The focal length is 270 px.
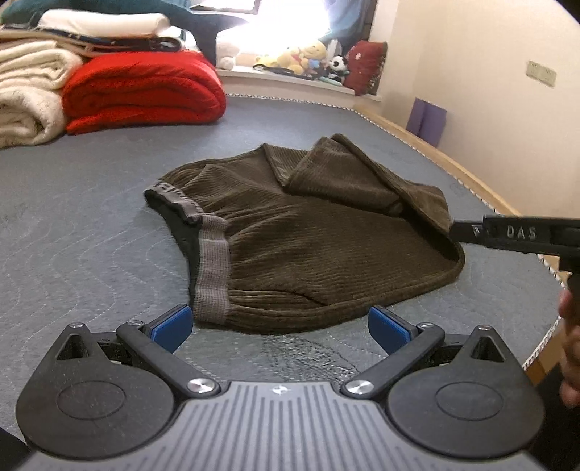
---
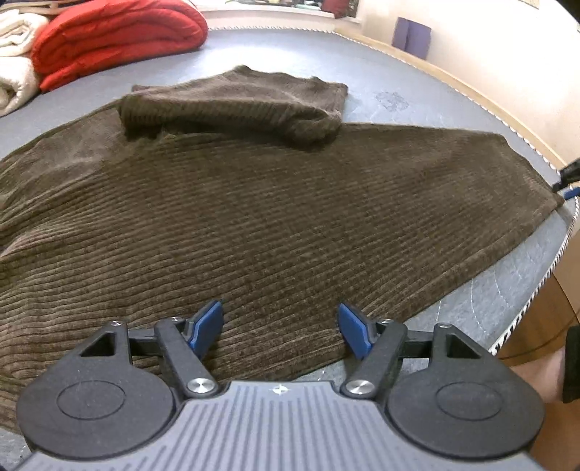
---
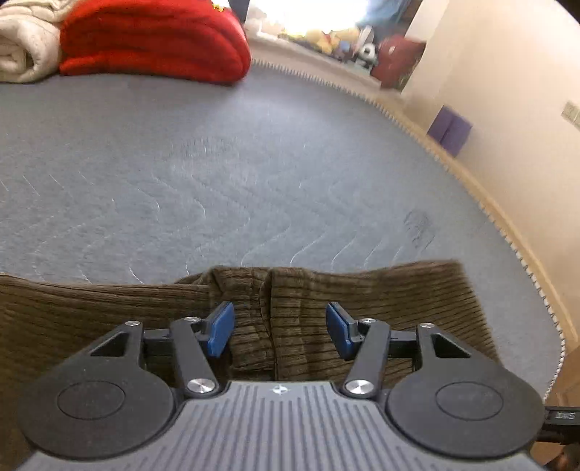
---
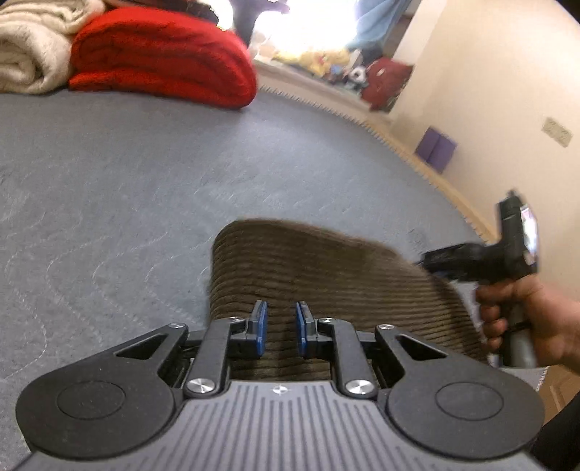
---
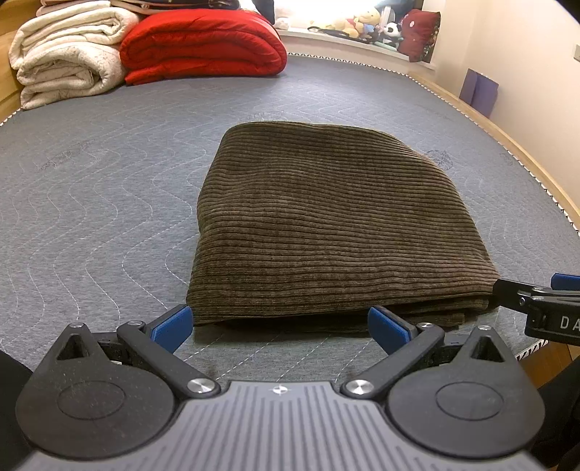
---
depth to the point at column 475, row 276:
22.8 cm
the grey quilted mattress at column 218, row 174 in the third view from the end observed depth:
38.0 cm
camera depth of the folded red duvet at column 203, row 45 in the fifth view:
66.6 cm
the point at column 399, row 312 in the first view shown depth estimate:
32.1 cm
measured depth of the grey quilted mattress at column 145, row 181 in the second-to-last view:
34.0 cm
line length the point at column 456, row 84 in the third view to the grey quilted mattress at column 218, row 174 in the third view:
164.1 cm
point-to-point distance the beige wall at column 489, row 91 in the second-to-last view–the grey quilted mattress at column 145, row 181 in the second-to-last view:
174.9 cm
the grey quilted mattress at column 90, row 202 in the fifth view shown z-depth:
30.9 cm
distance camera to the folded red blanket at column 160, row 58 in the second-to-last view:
53.1 cm
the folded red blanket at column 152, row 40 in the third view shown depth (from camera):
46.0 cm
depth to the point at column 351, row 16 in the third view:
123.4 cm
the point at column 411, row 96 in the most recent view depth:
92.8 cm
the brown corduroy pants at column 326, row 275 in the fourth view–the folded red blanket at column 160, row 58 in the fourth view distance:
70.4 cm
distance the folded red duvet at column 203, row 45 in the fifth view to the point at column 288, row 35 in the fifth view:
71.5 cm
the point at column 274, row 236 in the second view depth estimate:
20.6 cm
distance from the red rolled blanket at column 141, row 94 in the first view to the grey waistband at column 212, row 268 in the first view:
71.3 cm
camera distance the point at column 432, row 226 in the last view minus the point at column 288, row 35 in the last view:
-85.2 cm
